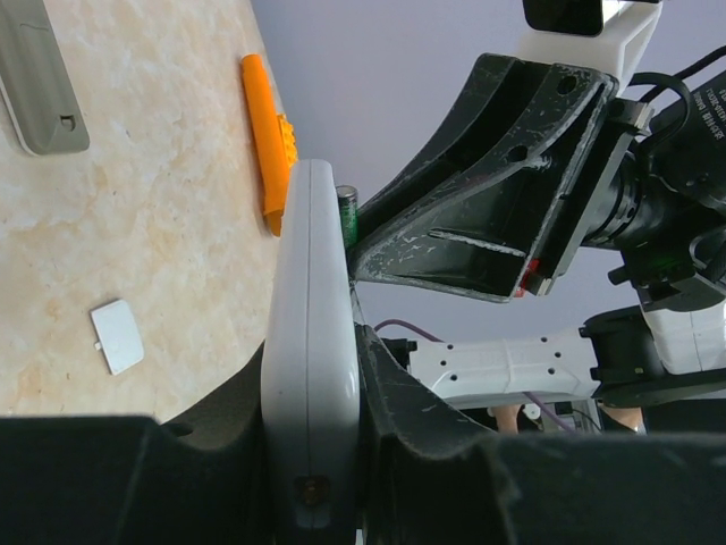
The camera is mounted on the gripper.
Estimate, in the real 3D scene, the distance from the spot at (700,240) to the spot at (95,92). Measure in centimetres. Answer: ~42.5 cm
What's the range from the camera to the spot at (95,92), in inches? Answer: About 14.5 in from the camera.
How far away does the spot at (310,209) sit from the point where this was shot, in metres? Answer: 0.139 m or so.
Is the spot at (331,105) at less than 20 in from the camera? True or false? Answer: False.
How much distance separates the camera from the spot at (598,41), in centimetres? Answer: The spot at (598,41) sits about 21.6 cm away.
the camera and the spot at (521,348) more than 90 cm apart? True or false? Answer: False.
